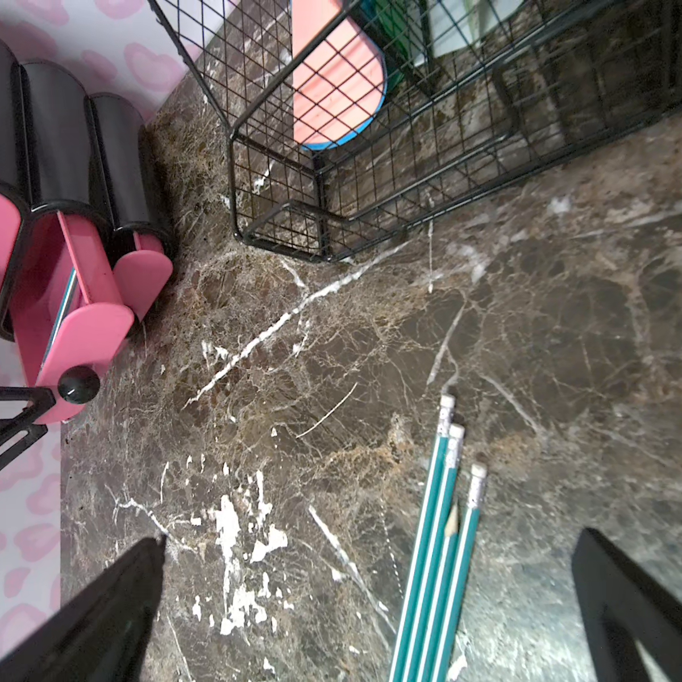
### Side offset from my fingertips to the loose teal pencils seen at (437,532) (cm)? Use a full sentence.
The horizontal offset in the image from the tool tip to the loose teal pencils seen at (437,532) is 4.1 cm to the right.

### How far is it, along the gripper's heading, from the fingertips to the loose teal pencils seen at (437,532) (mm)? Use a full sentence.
Moving straight along its axis, the tool tip reaches the level of the loose teal pencils seen at (437,532) after 73 mm.

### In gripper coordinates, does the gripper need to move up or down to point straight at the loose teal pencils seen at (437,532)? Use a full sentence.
In the tool frame, the vertical direction toward the loose teal pencils seen at (437,532) is down.

